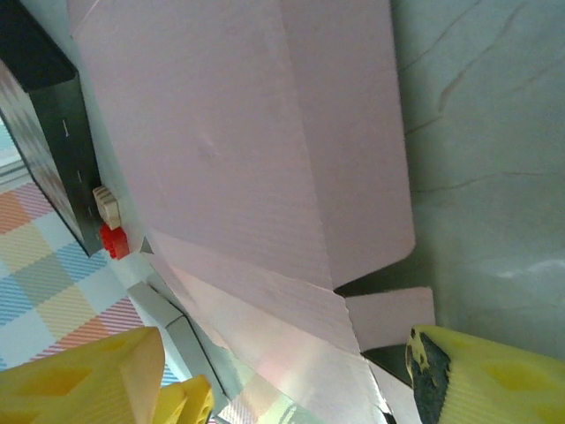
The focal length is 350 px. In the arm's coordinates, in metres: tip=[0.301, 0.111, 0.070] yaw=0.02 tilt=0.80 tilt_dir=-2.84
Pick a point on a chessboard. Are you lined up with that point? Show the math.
Chessboard: at (52, 159)
Where the gripper would land if lowered vertically: (361, 271)
Offset right in the image ≈ -0.337 m
Offset up in the image ≈ -0.077 m, after correcting for the viewing angle (in raw pixels, the point is above the landing spot)
Image right, in the arm's axes = (cos(yaw), sin(yaw)) = (cos(0.02), sin(0.02)) = (1.000, 0.020)
Image up, in the arm's axes = (-sin(yaw), cos(yaw)) = (-0.020, 1.000)
Move = offset right · image right + offset up · image up = -0.337 · (1.000, 0.020) + (-0.077) · (-0.020, 1.000) = (-0.335, -0.084) m
New position = tip + move = (0.301, 0.111) + (-0.335, -0.084) = (-0.034, 0.027) m
Length of the move = √((-0.335)² + (-0.084)²) = 0.345 m
Lined up (within 0.02 m)? 0.345 ≥ 0.02, so no
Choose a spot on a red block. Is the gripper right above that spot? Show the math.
Red block: at (112, 239)
Where the gripper would land if lowered vertically: (361, 271)
Offset right in the image ≈ -0.368 m
Offset up in the image ≈ -0.223 m, after correcting for the viewing angle (in raw pixels, the point is above the landing spot)
Image right, in the arm's axes = (cos(yaw), sin(yaw)) = (cos(0.02), sin(0.02)) = (1.000, 0.020)
Image up, in the arm's axes = (-sin(yaw), cos(yaw)) = (-0.020, 1.000)
Move = offset right · image right + offset up · image up = -0.368 · (1.000, 0.020) + (-0.223) · (-0.020, 1.000) = (-0.364, -0.230) m
New position = tip + move = (0.301, 0.111) + (-0.364, -0.230) = (-0.063, -0.119) m
Length of the move = √((-0.364)² + (-0.230)²) = 0.431 m
Lined up (within 0.02 m)? 0.431 ≥ 0.02, so no
